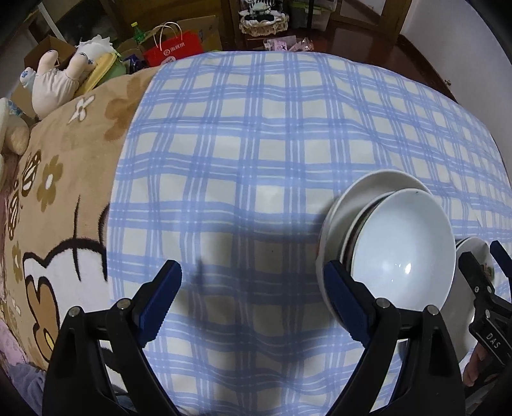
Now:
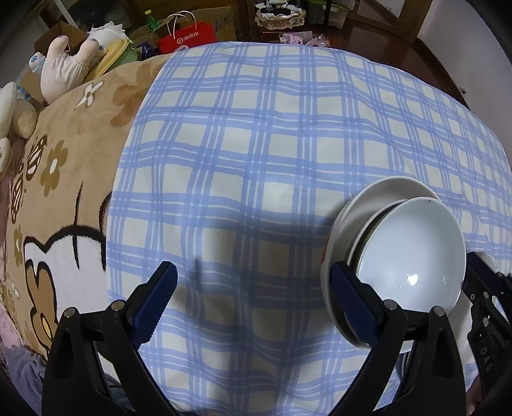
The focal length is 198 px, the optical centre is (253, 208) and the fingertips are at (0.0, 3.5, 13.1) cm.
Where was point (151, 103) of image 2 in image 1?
[143, 116]
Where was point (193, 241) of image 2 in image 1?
[191, 246]
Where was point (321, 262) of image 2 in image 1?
[315, 258]
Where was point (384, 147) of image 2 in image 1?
[370, 144]
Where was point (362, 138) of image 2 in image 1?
[347, 137]
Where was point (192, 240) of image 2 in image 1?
[191, 245]
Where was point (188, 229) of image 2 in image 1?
[186, 234]
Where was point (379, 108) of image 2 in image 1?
[363, 107]
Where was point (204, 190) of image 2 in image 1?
[199, 196]
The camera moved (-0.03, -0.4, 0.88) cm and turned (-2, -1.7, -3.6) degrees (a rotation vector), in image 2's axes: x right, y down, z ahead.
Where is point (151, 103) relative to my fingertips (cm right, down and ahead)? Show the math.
Same point in image 1: (143, 116)
Lens distortion: too large to triangulate
Estimated depth ≈ 20.8 cm
Right of the camera ≈ -13.4 cm
Down from the camera ≈ -13.8 cm
From the fingertips = (right, down, depth) − fingertips = (-13.4, -13.8, 20.8) − (0.0, 3.5, 13.1) = (-13.4, -17.3, 7.7) cm
Between the fingers? no
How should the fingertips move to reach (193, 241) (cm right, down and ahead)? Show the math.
Same point in image 1: (191, 246)
Lens distortion: small
With the camera's turn undone = (191, 246) rotated by (2, 1.7, 3.6) degrees = (196, 235)
Disparity in y = 235 − 241 = -6 px, too small to triangulate
Estimated depth ≈ 16.2 cm
Right of the camera ≈ -5.2 cm
Down from the camera ≈ 2.8 cm
From the fingertips = (right, down, depth) − fingertips = (-5.2, 2.8, 16.2) − (0.0, 3.5, 13.1) = (-5.2, -0.7, 3.1) cm
Between the fingers? no
